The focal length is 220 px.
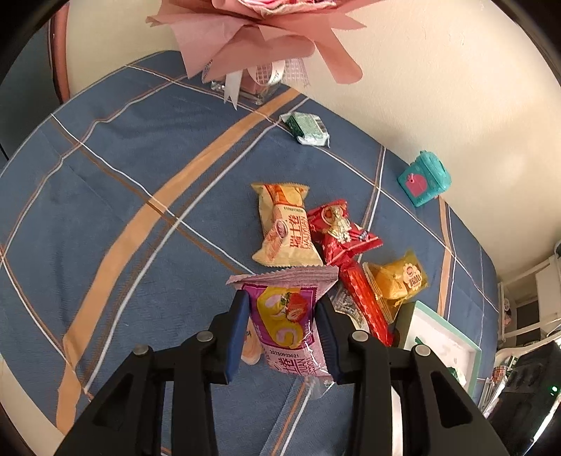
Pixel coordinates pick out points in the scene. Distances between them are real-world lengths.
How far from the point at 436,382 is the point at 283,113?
39.8cm

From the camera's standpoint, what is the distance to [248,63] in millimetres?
182

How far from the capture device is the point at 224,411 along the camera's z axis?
0.15 meters

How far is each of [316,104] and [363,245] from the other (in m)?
0.34

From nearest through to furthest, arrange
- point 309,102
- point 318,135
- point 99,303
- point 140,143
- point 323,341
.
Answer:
point 323,341
point 99,303
point 140,143
point 318,135
point 309,102

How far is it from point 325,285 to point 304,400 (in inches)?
5.91

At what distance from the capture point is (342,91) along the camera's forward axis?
35.1cm

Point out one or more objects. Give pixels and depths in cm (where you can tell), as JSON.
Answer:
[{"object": "blue plaid tablecloth", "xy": [116, 196], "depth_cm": 18.7}, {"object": "pink bouquet", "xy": [259, 35]}, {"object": "purple swiss roll pack", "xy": [288, 323], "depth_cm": 11.4}]

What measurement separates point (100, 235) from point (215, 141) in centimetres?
18.8

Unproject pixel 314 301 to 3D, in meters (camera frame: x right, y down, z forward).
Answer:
(0.018, 0.031, 0.108)

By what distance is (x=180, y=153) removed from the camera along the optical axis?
0.23 m

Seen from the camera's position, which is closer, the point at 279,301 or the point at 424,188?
the point at 279,301

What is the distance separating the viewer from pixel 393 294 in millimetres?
212

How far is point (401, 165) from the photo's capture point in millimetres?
401

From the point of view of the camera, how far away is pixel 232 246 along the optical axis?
8.43 inches

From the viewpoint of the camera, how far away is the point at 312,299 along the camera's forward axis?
0.11 metres

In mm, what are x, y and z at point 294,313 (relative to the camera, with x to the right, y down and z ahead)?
(8, 39, 112)

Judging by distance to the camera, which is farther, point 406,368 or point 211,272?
point 211,272
